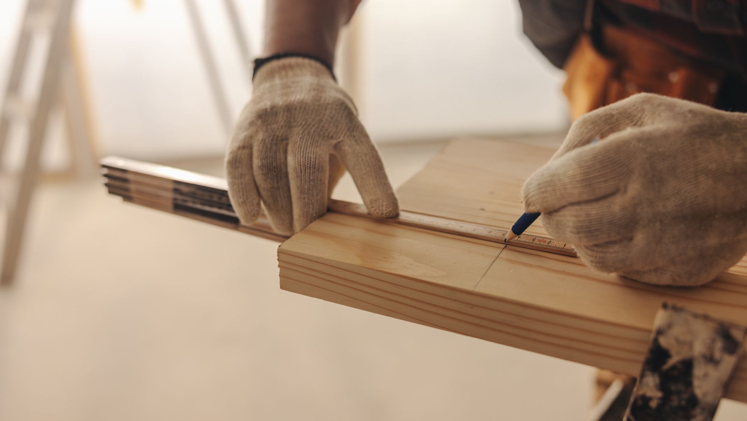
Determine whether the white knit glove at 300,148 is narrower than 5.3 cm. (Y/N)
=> N
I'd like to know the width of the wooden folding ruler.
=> The wooden folding ruler is roughly 1.5 cm across.
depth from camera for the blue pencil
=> From where the picture was taken, the blue pencil is about 57.4 cm away.
